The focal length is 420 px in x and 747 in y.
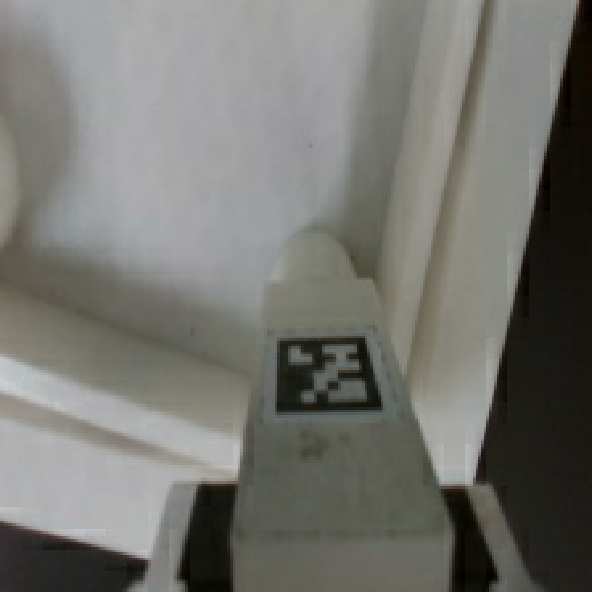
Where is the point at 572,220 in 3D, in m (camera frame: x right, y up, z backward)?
(0.093, 0.014, -0.143)

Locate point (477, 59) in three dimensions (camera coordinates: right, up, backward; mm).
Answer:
(45, 33, -106)

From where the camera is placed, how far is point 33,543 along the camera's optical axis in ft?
0.509

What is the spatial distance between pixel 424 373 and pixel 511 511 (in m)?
0.071

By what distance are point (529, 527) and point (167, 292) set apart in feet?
0.480

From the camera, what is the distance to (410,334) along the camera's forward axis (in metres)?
0.118

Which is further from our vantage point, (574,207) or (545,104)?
(574,207)

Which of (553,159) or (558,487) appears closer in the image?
(553,159)

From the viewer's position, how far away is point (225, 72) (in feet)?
0.416

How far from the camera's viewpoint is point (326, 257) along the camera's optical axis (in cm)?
12.6

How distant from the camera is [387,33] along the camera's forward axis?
0.126 metres

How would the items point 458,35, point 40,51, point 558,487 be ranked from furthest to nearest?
point 558,487
point 40,51
point 458,35

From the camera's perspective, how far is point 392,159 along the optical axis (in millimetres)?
133

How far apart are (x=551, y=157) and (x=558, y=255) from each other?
2.0cm

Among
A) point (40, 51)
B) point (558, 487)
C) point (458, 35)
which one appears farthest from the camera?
point (558, 487)

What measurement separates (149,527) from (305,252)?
67 millimetres

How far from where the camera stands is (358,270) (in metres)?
0.139

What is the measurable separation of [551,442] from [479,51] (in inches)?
3.87

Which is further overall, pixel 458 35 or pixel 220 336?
pixel 220 336

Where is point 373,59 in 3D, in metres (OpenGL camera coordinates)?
(0.023, 0.040, -0.128)

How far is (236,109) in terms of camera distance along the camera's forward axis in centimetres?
12.9

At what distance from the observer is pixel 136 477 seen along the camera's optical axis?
4.84 inches
